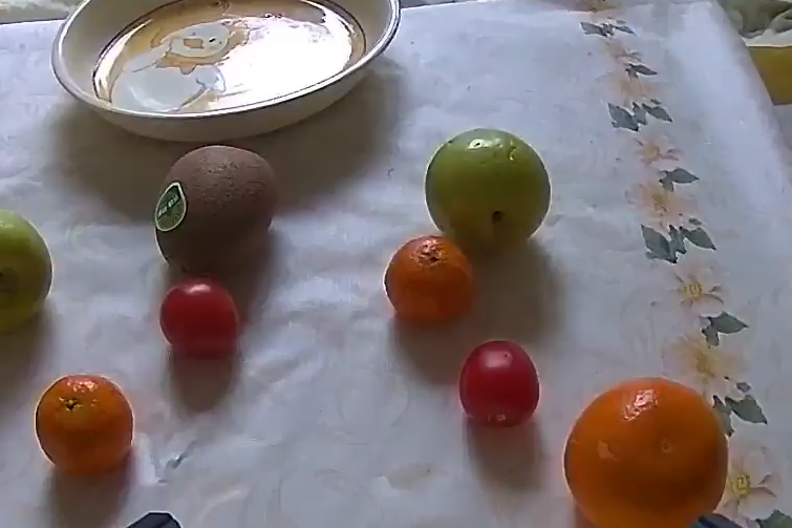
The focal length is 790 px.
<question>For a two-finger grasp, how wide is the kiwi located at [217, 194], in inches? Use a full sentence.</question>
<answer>From the image, the width of the kiwi located at [217, 194] is estimated at 2.0 in.</answer>
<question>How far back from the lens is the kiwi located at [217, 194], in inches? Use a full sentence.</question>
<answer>From the viewpoint of this photo, the kiwi located at [217, 194] is 12.0 in away.</answer>
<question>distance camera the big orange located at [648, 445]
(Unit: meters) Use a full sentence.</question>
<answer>The depth of the big orange located at [648, 445] is 0.241 m.</answer>
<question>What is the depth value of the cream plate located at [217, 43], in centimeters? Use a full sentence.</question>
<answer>The cream plate located at [217, 43] lies at roughly 42.8 cm from the camera.</answer>
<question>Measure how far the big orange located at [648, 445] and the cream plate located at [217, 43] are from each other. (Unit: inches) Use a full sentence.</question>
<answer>The actual distance between the big orange located at [648, 445] and the cream plate located at [217, 43] is close to 13.4 in.</answer>
